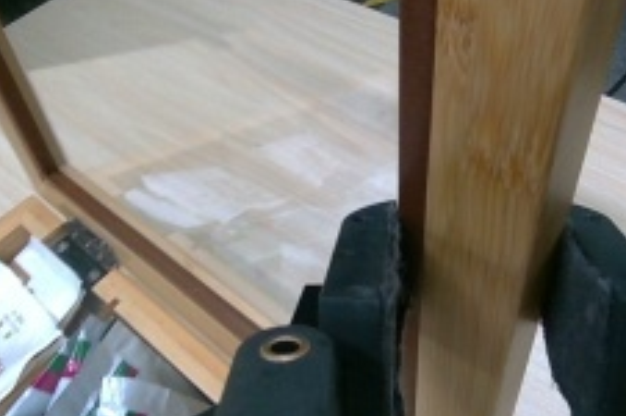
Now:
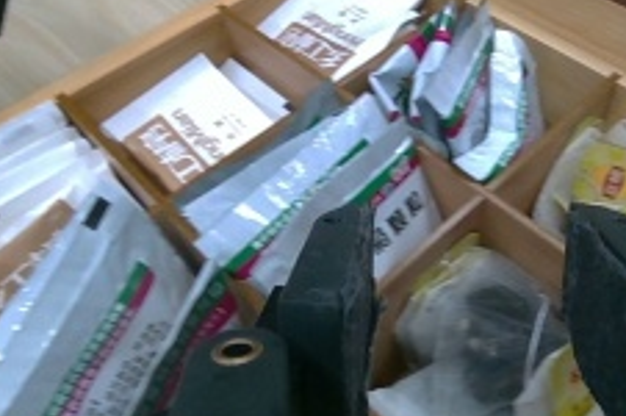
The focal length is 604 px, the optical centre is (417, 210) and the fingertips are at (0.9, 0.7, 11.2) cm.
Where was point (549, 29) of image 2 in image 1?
[181, 341]
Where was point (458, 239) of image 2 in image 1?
out of view
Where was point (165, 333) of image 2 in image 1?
out of view
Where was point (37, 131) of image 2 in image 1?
out of view
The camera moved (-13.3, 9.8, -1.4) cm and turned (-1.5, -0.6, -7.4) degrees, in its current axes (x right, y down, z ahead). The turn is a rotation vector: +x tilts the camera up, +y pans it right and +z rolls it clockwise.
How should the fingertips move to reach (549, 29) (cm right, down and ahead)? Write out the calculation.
Match in image 1: (181, 341)
Lens distortion: small
With the camera's turn undone = (181, 341) rotated by (1.5, 0.6, 7.4) degrees = (176, 293)
Disparity in x = 176 - 549 = -373 px
Pixels from centre = 176 - 417 = -241 px
Depth = (focal length * move right - pixels from centre * move ahead) / disparity = (604 * (-13.3) - (-241) * (-1.4)) / (-373) = (-8033.2 - 337.4) / (-373) = -8370.6 / (-373) = 22.4 cm
Right of the camera = (x - centre x) * depth / focal length = (549 - 417) * 22.4 / 604 = 4.9 cm
Down from the camera = (y - centre y) * depth / focal length = (29 - 210) * 22.4 / 604 = -6.7 cm
From the fingertips = (right, down, depth) - fingertips = (4.9, -6.7, 22.4) - (0.9, 0.7, 11.2) = (4.0, -7.4, 11.2) cm
Between the fingers? no
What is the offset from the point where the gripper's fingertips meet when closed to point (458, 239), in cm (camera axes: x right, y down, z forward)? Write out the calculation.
Match in image 1: out of view, so can't triangulate
Depth by eye ~ 18.1 cm
Right of the camera = (x - centre x) * depth / focal length = (458 - 417) * 18.1 / 604 = 1.2 cm
Down from the camera = (y - centre y) * depth / focal length = (239 - 210) * 18.1 / 604 = 0.9 cm
From the fingertips = (right, down, depth) - fingertips = (1.2, 0.9, 18.1) - (0.9, 0.7, 11.2) = (0.3, 0.2, 6.9) cm
Between the fingers? no
